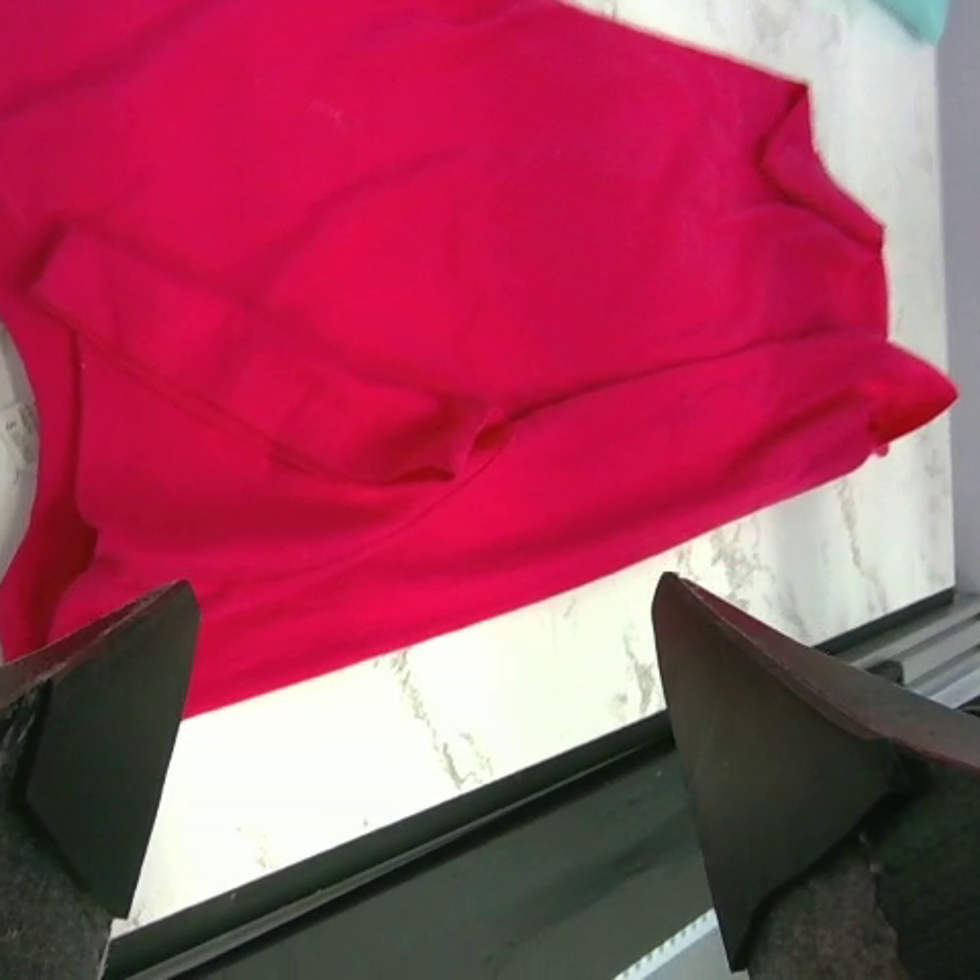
Q: gripper pushed 4 inches where it points... still short of the crimson cloth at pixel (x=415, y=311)?
A: yes
